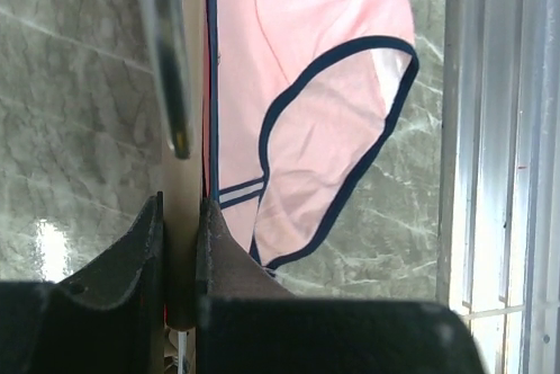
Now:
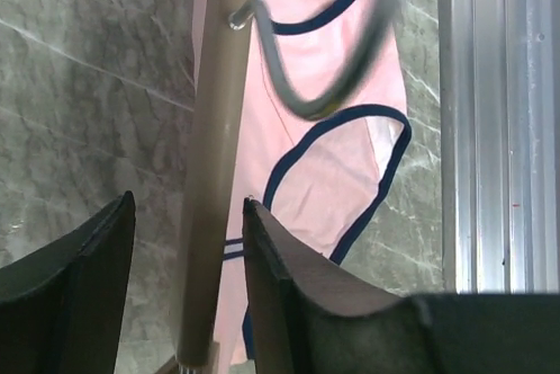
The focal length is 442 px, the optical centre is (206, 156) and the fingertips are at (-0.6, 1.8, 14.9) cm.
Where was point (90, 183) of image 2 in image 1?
[71, 158]
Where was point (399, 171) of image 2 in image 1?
[396, 133]
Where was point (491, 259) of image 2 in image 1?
[493, 220]
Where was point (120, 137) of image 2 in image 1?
[99, 112]
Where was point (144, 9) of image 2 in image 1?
out of view
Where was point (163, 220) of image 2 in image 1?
[146, 192]
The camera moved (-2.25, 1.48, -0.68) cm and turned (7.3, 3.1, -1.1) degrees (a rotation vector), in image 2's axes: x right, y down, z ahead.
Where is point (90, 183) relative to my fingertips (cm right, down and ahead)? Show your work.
In image 1: (71, 158)
Lens distortion: small
Corrected for the turn = (71, 158) rotated by (-7.3, -3.1, 1.1) degrees = (43, 212)
Shift in x = 43 - 90 = -47 px
Pixels from centre = 43 - 206 = -163 px
Depth = (focal length * move right - pixels from centre * move ahead) / shift = (442 * (-2.25) - (-163) * (-0.68)) / (-47) = (-994.5 - 110.84) / (-47) = -1105.34 / (-47) = 23.5 cm
Right of the camera = (x - centre x) * depth / focal length = (90 - 206) * 23.5 / 442 = -6.2 cm
Down from the camera = (y - centre y) * depth / focal length = (183 - 156) * 23.5 / 442 = 1.4 cm
Offset = (right, down, depth) - fingertips = (-6.2, 1.4, 23.5) - (-0.6, 1.8, 14.9) = (-5.6, -0.4, 8.6) cm
Between the fingers? no
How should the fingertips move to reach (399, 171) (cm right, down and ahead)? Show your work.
In image 1: (396, 133)
Lens distortion: small
Corrected for the turn = (396, 133) rotated by (-7.3, -3.1, 1.1) degrees = (368, 193)
Shift in x = 368 - 399 = -31 px
Pixels from centre = 368 - 206 = 162 px
Depth = (focal length * move right - pixels from centre * move ahead) / shift = (442 * (-2.25) - 162 * (-0.68)) / (-31) = (-994.5 - (-110.16)) / (-31) = -884.34 / (-31) = 28.5 cm
Right of the camera: about 12.6 cm
Down from the camera: about 1.0 cm
Offset = (right, down, depth) - fingertips = (12.6, 1.0, 28.5) - (-0.6, 1.8, 14.9) = (13.2, -0.8, 13.6) cm
Between the fingers? no
